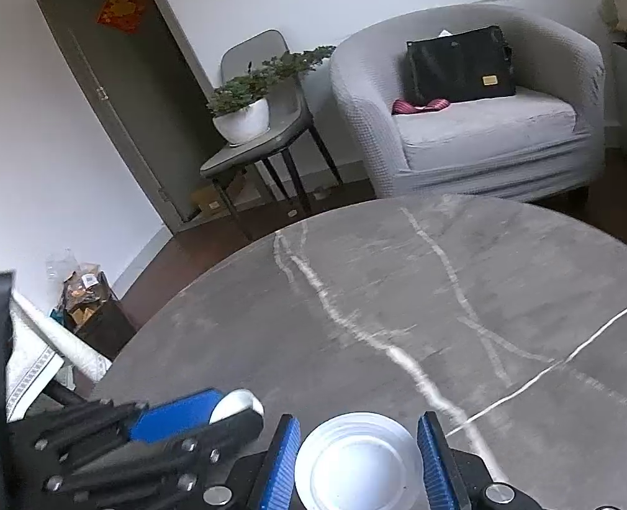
- what is distance of the small white cup seen at (x=357, y=473) to the camera
A rough figure will do.
- 0.1 meters
- farther from camera: the potted plant seen at (x=244, y=104) or the white lid seen at (x=235, y=405)?
- The potted plant
- Which is at a greater distance from the camera, the grey chair seen at (x=266, y=141) or pixel (x=290, y=184)?
- Pixel (x=290, y=184)
- How far does pixel (x=246, y=192) lie from the point of view of this shot? A rough figure will do.
- 2.3 meters
